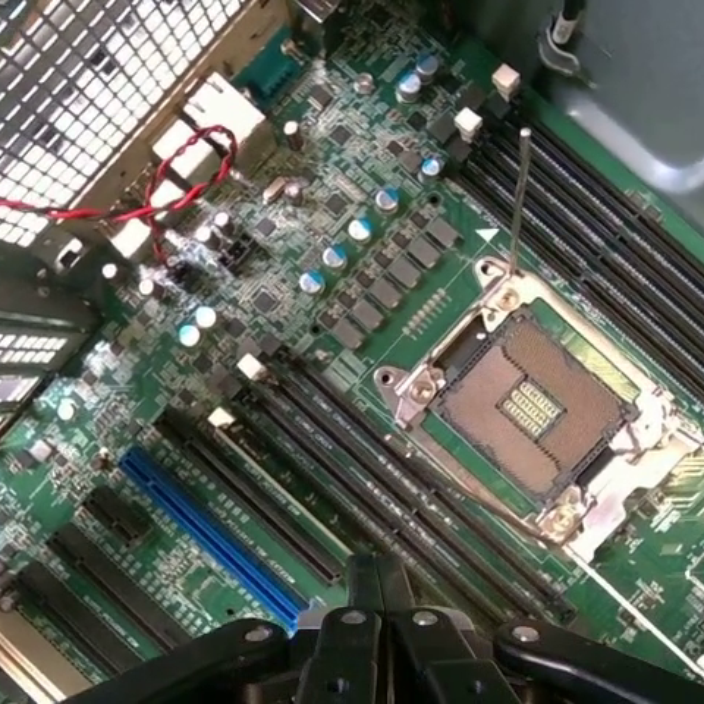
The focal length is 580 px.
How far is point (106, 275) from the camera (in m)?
0.212
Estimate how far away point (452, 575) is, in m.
0.214
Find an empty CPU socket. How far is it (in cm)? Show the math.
Position in the image: (534, 412)
Opposite edges: (457, 339), (592, 462)
Apparent span = sqrt((592 - 457)^2 + (462 - 339)^2) = 183 px
Actual span ≈ 6.8 cm
Distance from the camera = focal length * actual span / apparent span = 580 * 6.8 / 183 = 21.6 cm
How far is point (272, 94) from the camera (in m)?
0.217
